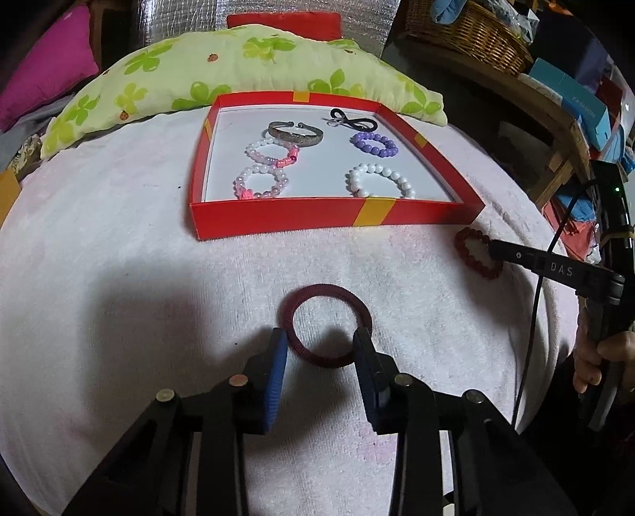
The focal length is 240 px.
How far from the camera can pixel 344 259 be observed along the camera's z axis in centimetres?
16.5

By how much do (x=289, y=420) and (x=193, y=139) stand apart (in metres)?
0.293

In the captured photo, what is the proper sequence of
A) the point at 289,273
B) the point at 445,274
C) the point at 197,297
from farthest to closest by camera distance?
the point at 445,274
the point at 289,273
the point at 197,297

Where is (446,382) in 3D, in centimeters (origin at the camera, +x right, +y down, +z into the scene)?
(8.3, 7.1, 12.9)

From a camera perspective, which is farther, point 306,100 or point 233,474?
point 306,100

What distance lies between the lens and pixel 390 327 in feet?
0.471

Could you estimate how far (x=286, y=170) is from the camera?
20.5cm

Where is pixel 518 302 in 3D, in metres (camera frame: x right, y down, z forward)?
(0.199, 0.030, 0.179)

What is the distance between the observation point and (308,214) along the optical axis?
0.526ft

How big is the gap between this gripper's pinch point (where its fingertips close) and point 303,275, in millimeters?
40

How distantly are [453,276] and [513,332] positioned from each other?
0.269 feet

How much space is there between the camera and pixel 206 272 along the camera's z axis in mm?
141

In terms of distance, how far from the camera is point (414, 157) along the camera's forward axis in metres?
0.277

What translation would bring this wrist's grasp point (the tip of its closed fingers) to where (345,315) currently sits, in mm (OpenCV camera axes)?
(17, -9, 12)

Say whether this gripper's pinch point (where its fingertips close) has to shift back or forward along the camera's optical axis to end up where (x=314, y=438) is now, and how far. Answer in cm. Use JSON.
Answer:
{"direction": "back", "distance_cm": 2.6}

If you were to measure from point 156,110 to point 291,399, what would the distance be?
1.464 feet

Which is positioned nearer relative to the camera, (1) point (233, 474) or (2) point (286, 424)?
(1) point (233, 474)

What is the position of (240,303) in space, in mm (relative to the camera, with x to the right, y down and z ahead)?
(-44, 18, 135)

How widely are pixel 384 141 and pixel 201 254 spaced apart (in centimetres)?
26.1

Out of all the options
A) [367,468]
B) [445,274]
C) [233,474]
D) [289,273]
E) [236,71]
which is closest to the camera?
[233,474]

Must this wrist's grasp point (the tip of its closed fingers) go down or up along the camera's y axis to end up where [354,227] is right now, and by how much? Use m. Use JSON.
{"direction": "up", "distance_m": 0.069}

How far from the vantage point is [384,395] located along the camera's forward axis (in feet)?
0.232

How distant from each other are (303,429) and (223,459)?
70mm

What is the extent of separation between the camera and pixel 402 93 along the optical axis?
1.277 ft

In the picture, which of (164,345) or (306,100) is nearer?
(164,345)

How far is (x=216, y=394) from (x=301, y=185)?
170mm

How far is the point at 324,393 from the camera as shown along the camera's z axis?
11.8 cm
